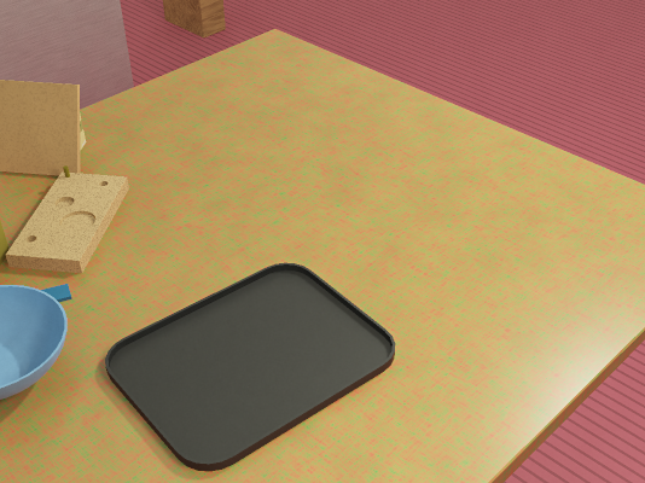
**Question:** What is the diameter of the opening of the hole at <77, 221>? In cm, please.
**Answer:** 5

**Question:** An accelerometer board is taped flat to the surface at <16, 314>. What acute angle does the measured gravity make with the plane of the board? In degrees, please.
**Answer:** 41

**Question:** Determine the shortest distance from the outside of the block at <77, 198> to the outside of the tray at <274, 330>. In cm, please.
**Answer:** 16

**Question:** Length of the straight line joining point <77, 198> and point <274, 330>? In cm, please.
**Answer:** 39

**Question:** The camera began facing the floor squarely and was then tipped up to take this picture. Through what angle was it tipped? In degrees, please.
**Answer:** 53

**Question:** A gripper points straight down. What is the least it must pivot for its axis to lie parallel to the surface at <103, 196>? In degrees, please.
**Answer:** 90

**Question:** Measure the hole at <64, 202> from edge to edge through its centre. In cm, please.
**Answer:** 3

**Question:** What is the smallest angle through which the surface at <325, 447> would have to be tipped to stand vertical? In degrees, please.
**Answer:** 90

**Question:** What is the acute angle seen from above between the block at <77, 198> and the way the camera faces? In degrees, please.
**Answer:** 8

